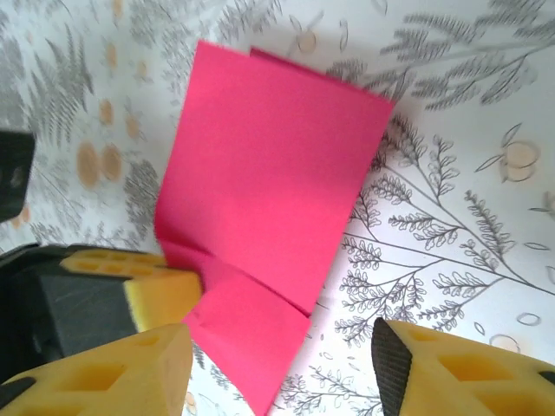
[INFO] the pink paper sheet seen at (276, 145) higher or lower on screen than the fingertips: higher
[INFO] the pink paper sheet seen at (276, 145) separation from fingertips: 9 centimetres
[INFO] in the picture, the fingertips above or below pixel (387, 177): below
